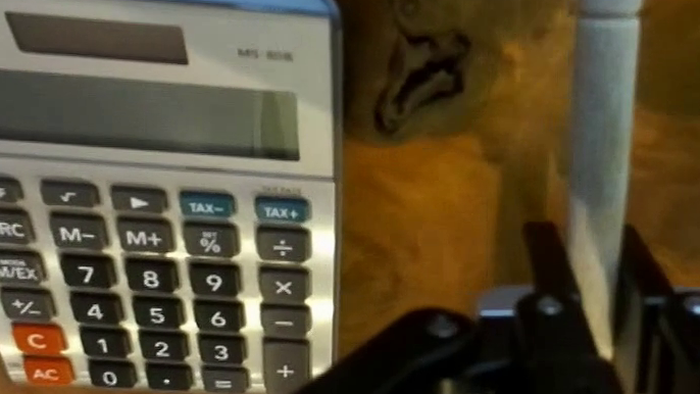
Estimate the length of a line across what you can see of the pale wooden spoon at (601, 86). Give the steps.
True span: about 1.1 cm
Edge pixels: (573, 85), (633, 89)
Span in pixels = sqrt((633 - 573)^2 + (89 - 85)^2) = 60 px
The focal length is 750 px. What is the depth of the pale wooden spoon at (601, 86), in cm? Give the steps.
Distance from the camera = focal length * true span / span in pixels = 750 * 1.1 / 60 = 13.8 cm
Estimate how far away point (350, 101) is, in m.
0.17
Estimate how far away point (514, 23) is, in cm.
15.9
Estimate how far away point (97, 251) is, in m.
0.20
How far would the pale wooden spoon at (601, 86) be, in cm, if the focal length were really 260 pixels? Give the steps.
Distance from the camera = focal length * true span / span in pixels = 260 * 1.1 / 60 = 4.8 cm
